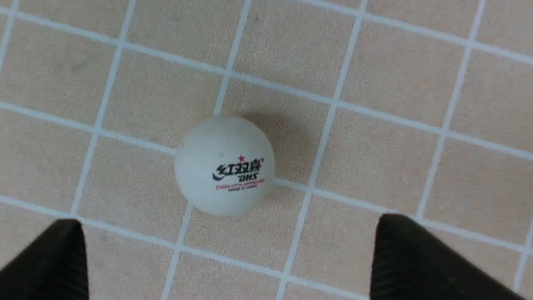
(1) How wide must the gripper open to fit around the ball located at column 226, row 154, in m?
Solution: 0.038 metres.
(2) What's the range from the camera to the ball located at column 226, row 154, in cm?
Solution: 21.8 centimetres.
